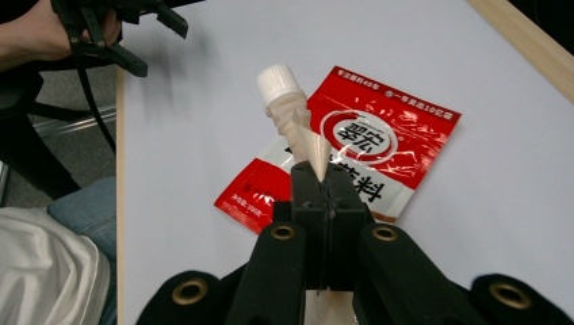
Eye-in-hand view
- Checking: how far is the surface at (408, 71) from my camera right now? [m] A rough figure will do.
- It's 0.37 m away.
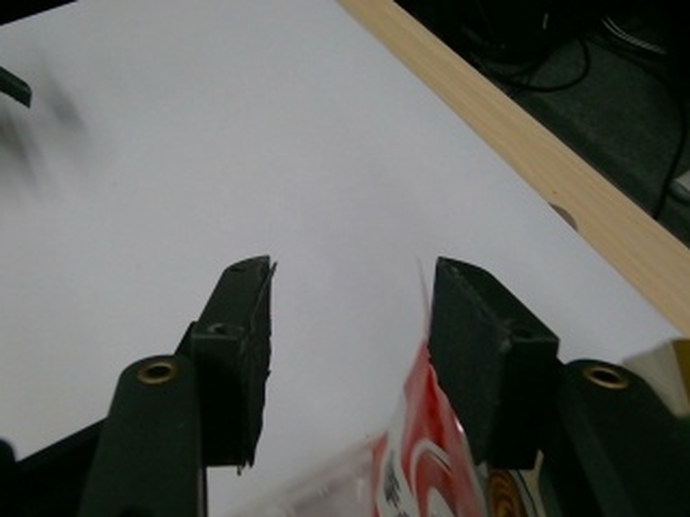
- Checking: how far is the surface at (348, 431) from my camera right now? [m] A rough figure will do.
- It's 0.33 m away.
